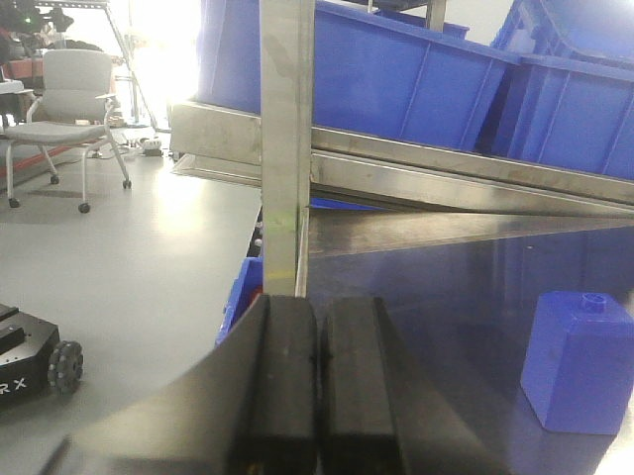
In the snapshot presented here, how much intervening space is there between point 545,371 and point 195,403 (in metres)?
0.264

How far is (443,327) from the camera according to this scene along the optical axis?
15.01 inches

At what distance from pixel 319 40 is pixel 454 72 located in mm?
199

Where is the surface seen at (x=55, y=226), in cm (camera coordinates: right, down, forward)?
(-101.5, 4.4, 202.0)

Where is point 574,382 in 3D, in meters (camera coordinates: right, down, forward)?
(0.146, 0.091, 0.268)

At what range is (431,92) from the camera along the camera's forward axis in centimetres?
71.1

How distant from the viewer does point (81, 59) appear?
8.367 ft

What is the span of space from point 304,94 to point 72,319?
3.760ft

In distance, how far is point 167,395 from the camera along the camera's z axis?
0.075 meters

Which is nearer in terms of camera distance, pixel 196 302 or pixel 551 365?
pixel 551 365

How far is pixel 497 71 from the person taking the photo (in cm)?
70.4

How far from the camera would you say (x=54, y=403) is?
1136mm

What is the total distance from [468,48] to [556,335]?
52.2cm

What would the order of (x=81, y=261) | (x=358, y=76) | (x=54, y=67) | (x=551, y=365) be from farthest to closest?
(x=54, y=67) → (x=81, y=261) → (x=358, y=76) → (x=551, y=365)

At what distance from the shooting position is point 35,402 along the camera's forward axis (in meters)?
1.147

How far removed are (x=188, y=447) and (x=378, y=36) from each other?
2.246 ft

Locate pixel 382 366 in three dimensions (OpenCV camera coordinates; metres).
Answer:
(0.014, 0.027, 0.086)

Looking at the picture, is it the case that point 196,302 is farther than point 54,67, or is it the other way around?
point 54,67

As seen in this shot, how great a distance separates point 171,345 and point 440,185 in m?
0.940

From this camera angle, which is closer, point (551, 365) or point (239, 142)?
point (551, 365)

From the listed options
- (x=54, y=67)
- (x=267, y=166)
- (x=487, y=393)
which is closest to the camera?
(x=487, y=393)

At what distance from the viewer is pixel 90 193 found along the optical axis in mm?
2405

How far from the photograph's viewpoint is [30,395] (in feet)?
3.818
